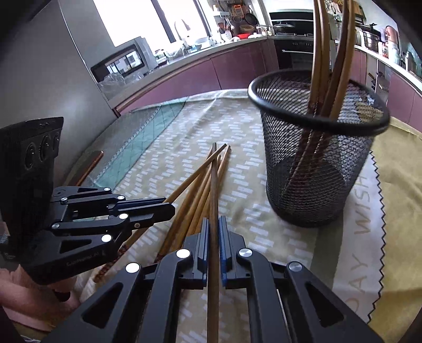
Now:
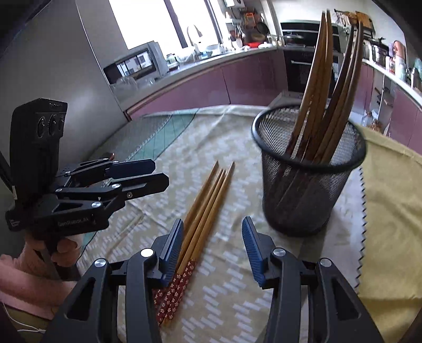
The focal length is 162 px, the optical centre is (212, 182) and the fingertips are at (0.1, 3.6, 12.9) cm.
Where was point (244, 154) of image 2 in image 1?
[240, 137]
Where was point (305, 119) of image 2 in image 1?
[310, 81]
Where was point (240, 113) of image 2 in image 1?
[233, 96]
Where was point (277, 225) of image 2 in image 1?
[286, 215]
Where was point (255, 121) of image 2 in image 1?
[251, 85]
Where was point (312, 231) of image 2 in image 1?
[327, 219]
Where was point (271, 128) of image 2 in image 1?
[271, 92]
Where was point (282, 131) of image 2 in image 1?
[284, 97]
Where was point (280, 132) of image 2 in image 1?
[282, 97]
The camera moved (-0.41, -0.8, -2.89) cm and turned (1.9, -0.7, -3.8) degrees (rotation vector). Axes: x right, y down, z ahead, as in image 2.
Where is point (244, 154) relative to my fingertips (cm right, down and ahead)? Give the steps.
Same point in image 1: (240, 137)
Lens distortion: small
With the camera's turn undone = (240, 137) rotated by (-1.9, 0.7, 3.8) degrees = (245, 145)
Disparity in y = 145 − 154 = -9 px, too small to triangulate
Depth by eye ≈ 23.9 cm
Right of the camera ≈ 4.9 cm
Down from the camera ≈ -4.2 cm
From the fingertips = (right, down, depth) − fingertips = (4.9, -4.2, 23.9) − (0.1, 3.6, 12.9) = (4.8, -7.8, 11.0) cm
Between the fingers? no
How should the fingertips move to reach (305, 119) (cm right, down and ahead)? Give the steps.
Same point in image 1: (310, 81)
Lens distortion: too large to triangulate
Depth by eye ≈ 12.0 cm
Right of the camera ≈ 8.4 cm
Down from the camera ≈ -5.7 cm
From the fingertips = (right, down, depth) − fingertips = (8.4, -5.7, 12.0) − (0.1, 3.6, 12.9) = (8.3, -9.3, -0.9) cm
Between the fingers? no
